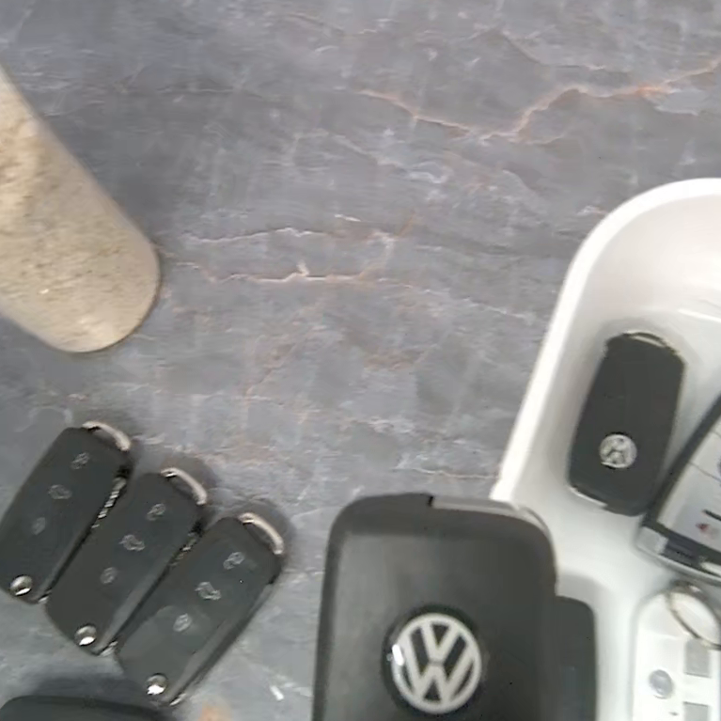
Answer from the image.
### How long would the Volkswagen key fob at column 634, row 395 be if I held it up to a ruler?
3 inches

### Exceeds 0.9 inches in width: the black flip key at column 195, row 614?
Yes

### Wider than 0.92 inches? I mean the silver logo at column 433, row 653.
No

